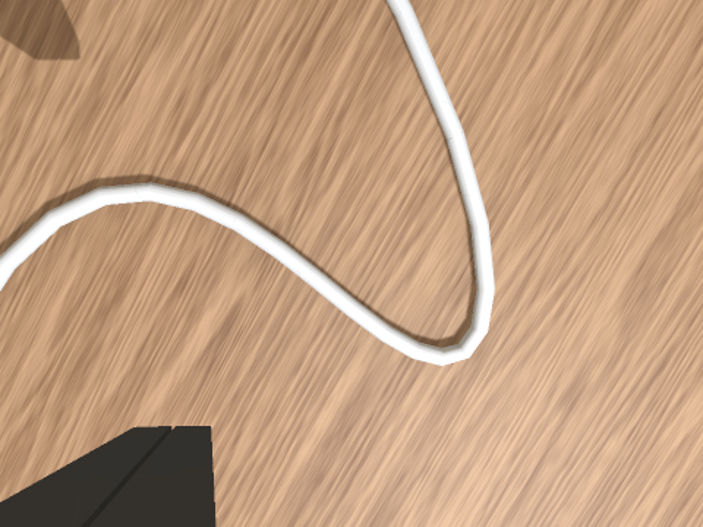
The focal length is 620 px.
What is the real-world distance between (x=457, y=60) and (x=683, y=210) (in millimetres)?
107

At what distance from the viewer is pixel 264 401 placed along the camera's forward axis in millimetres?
245

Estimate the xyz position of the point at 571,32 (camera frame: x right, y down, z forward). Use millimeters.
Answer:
(82, -86, 235)

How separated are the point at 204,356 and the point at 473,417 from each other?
111 millimetres

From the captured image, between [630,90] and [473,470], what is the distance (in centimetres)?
16.2

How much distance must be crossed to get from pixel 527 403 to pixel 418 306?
0.061m

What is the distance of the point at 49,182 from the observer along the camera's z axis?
8.88 inches

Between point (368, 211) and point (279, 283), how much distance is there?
4.4cm

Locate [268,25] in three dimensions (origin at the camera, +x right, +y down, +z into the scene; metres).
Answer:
(-0.030, -0.086, 0.224)

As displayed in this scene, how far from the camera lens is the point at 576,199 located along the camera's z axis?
245mm

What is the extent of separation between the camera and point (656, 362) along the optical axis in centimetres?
25.8

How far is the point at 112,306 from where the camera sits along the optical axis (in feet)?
0.769

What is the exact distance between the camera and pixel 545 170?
0.793 feet

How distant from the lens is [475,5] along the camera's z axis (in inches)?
9.06

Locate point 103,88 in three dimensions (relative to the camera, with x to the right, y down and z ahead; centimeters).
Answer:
(-8.9, -6.3, 22.2)

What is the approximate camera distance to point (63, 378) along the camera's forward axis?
0.237m

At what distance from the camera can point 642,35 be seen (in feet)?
0.779
